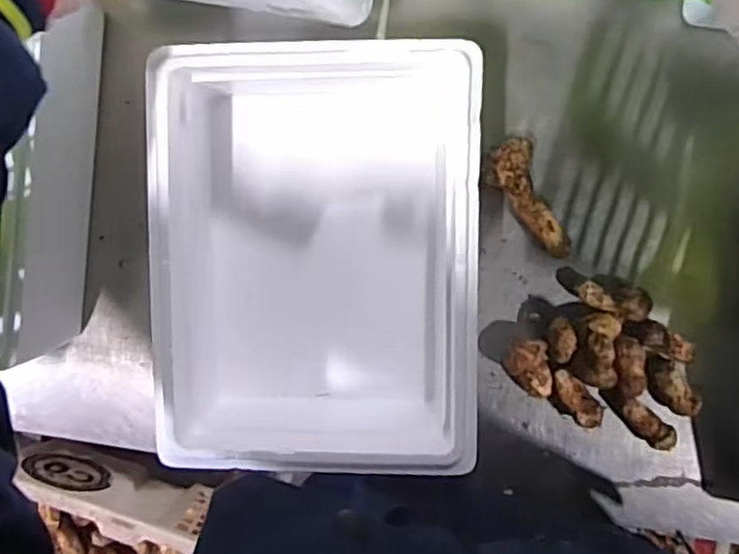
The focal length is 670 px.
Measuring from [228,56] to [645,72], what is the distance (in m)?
0.345

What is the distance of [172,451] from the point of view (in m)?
0.473

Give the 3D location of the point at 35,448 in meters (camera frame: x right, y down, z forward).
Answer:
(-0.345, 0.176, 0.672)

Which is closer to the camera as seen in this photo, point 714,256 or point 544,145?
point 544,145

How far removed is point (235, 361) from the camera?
573 millimetres

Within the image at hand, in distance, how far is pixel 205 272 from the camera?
563mm

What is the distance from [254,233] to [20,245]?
18.2 centimetres

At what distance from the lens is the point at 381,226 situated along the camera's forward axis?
569 millimetres

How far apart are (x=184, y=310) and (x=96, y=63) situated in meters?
0.237

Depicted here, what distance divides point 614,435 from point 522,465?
0.265ft

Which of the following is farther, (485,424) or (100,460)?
(100,460)

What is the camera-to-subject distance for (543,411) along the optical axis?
59.3cm

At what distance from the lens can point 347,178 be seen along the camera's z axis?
562 millimetres

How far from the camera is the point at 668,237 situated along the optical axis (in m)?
0.588

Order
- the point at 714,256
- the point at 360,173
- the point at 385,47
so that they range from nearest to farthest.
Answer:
the point at 385,47
the point at 360,173
the point at 714,256

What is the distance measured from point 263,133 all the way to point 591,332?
0.310m

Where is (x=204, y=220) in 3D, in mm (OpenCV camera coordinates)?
(-139, -47, 551)

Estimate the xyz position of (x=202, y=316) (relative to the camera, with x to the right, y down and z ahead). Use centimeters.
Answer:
(-14.5, 3.4, 56.8)

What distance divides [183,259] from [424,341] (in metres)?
0.215

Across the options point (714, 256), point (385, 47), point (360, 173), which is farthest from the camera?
point (714, 256)

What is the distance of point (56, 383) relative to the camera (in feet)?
1.978

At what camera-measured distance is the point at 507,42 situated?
0.570 meters
